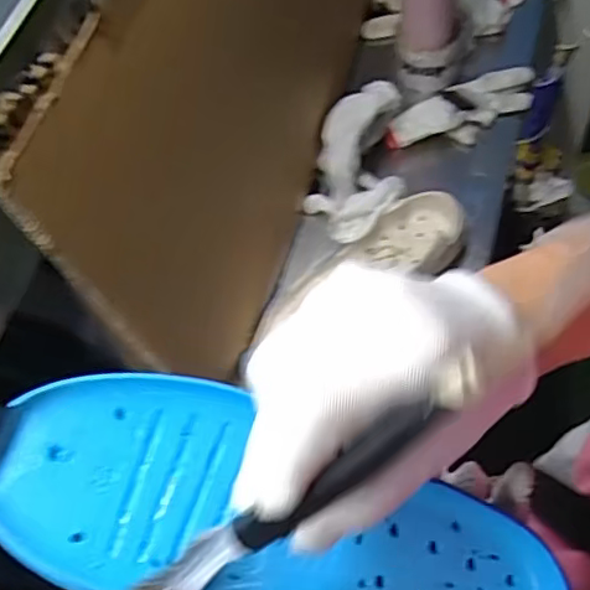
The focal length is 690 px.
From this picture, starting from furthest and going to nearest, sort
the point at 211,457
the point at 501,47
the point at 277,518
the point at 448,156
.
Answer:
1. the point at 501,47
2. the point at 448,156
3. the point at 211,457
4. the point at 277,518

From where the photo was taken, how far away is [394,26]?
92.0cm

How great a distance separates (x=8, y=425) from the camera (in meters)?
0.270

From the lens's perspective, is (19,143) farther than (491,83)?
No

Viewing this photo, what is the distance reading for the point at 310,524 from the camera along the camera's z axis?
229 millimetres

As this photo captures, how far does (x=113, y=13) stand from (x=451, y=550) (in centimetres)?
33.8

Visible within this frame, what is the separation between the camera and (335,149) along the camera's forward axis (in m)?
0.777

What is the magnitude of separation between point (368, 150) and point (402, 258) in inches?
6.38

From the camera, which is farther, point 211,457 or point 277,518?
point 211,457

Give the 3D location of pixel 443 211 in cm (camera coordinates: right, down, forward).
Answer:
(15.7, -8.8, 73.1)

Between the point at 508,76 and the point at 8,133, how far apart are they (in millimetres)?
651

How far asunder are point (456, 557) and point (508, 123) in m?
0.650

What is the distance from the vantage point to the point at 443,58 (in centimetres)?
84.0

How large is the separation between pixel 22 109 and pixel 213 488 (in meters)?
0.210

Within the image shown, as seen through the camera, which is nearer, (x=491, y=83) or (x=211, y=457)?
(x=211, y=457)

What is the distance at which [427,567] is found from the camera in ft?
0.985

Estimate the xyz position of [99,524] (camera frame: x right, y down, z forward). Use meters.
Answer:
(-0.076, 0.091, 0.275)

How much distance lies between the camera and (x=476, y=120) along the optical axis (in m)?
0.821

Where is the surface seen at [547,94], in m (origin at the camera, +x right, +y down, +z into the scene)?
(0.248, -0.196, 0.679)

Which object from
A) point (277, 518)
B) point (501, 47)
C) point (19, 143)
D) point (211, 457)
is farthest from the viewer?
point (501, 47)

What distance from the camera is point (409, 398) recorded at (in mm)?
207

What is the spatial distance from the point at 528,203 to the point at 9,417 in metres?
0.700

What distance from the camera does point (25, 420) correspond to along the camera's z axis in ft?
0.898
